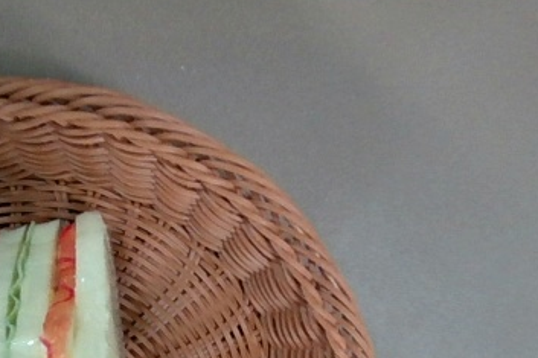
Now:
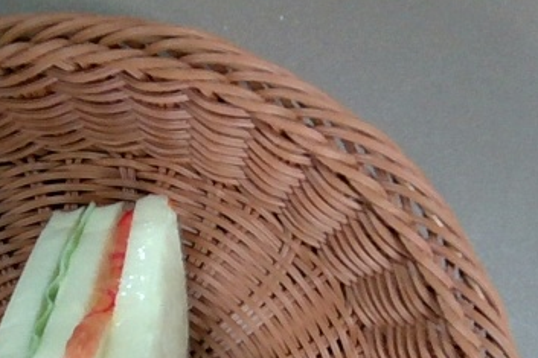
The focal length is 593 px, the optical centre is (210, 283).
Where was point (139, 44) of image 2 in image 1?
[64, 101]
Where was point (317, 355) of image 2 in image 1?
[222, 339]
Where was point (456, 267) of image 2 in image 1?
[316, 264]
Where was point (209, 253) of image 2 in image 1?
[130, 259]
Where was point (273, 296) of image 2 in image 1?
[184, 292]
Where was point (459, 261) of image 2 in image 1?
[318, 259]
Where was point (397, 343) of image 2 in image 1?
[282, 326]
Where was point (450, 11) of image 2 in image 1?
[316, 61]
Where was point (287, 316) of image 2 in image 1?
[195, 307]
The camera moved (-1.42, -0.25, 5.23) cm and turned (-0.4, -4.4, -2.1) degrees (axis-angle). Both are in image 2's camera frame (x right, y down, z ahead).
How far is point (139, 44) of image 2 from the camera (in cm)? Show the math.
Same point in image 1: (64, 101)
Lens distortion: small
With the camera's turn undone = (64, 101) rotated by (0.4, 4.4, 2.1) degrees = (118, 95)
Disparity in y = 95 - 44 = 51 px
Pixels from centre = 95 - 283 = -188 px
Depth = (focal length × move down - pixels from centre × move ahead) / disparity = (593 × (-0.25) - (-188) × 5.23) / 51 = (-148.25 - (-983.24)) / 51 = 834.99 / 51 = 16.4 cm
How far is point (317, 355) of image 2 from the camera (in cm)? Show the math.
Same point in image 1: (222, 339)
Lens distortion: small
With the camera's turn undone = (222, 339) rotated by (0.4, 4.4, 2.1) degrees = (266, 336)
Disparity in x = 266 - 317 = -51 px
Pixels from centre = 266 - 210 = 56 px
Depth = (focal length × move right - pixels from centre × move ahead) / disparity = (593 × (-1.42) - 56 × 5.23) / (-51) = (-842.06 - 292.88) / (-51) = -1134.94 / (-51) = 22.3 cm
